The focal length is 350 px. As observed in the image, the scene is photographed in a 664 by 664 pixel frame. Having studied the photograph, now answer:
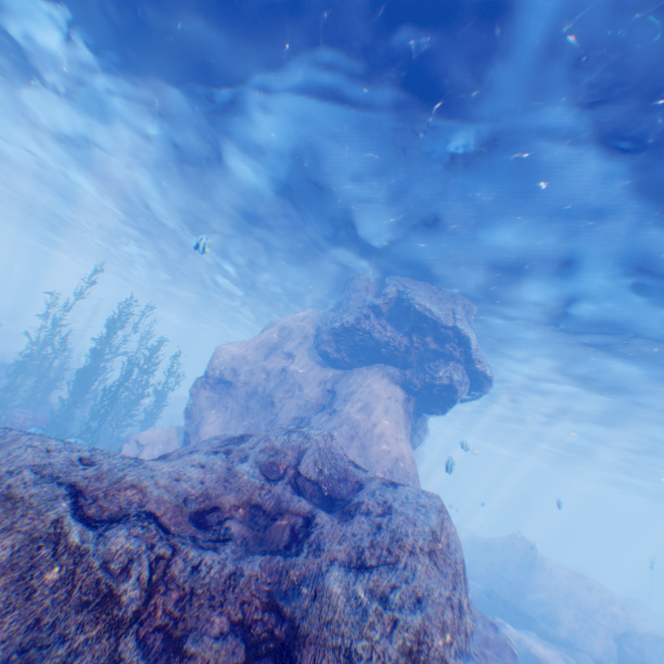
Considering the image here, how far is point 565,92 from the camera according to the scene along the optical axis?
6274 mm

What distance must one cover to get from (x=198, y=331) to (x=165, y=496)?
221ft

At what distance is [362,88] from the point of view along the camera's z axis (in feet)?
25.3

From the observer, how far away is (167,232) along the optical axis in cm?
2143

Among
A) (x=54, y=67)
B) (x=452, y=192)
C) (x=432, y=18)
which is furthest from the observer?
(x=54, y=67)

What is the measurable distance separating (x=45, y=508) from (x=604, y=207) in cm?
1135

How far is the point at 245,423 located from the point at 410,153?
10.9 meters

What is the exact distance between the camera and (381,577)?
4.31 metres

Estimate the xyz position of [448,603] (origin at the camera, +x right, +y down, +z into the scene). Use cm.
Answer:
(152, 355, 448)

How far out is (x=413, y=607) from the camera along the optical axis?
13.5 ft

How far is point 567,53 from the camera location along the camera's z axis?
5.75 m

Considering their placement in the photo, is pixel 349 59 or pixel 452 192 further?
pixel 452 192

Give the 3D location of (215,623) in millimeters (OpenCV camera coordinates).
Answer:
(-1189, 2973, 3506)

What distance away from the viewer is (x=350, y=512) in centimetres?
559

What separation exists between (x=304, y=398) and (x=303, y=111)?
31.1 feet

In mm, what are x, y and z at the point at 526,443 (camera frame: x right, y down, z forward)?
(23462, 13420, 41562)

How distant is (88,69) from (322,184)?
25.5ft

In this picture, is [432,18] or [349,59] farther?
[349,59]

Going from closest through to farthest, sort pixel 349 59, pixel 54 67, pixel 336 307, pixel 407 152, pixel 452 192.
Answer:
1. pixel 349 59
2. pixel 407 152
3. pixel 452 192
4. pixel 54 67
5. pixel 336 307

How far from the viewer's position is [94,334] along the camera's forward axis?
2493 inches

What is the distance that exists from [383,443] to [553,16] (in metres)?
10.6

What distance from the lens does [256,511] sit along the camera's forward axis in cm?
545

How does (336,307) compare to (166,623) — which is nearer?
(166,623)
